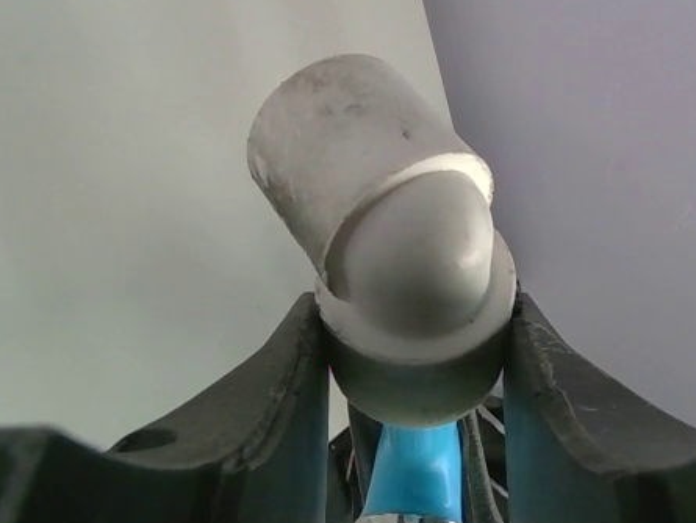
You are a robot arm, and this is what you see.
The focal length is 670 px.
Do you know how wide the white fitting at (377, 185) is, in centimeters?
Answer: Approximately 3.3 cm.
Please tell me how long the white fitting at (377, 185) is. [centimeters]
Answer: Approximately 7.3 cm.
